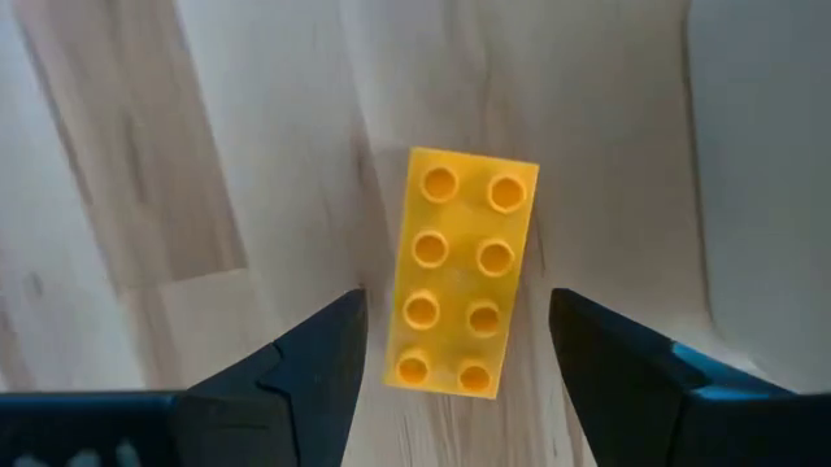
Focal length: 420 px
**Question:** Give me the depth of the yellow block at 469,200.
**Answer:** around 0.102 metres

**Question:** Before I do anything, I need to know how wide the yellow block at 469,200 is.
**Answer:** around 0.030 metres

